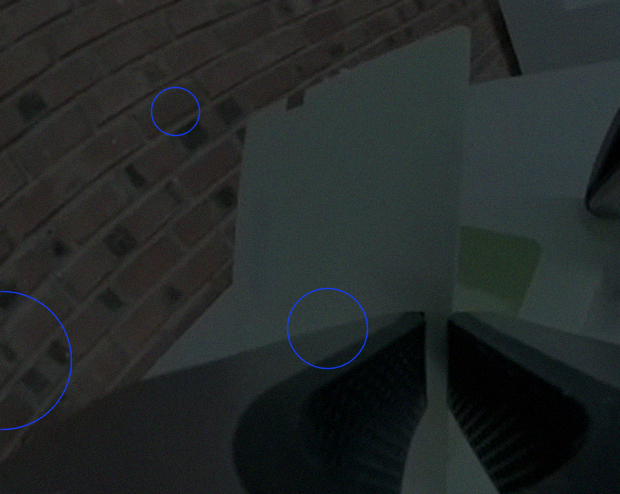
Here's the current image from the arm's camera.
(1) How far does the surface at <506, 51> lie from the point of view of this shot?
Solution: roughly 100.4 cm
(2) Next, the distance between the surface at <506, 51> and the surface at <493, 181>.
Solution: roughly 106.6 cm
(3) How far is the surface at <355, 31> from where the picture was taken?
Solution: roughly 65.4 cm
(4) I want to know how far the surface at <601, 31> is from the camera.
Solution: roughly 62.7 cm
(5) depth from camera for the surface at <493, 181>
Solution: roughly 38.6 cm
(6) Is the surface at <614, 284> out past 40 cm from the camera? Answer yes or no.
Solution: no
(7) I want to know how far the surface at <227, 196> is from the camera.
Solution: roughly 60.3 cm
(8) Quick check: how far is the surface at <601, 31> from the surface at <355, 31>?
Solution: roughly 85.8 cm
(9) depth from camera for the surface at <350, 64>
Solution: roughly 66.9 cm
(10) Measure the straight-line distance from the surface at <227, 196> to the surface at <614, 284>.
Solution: roughly 57.0 cm
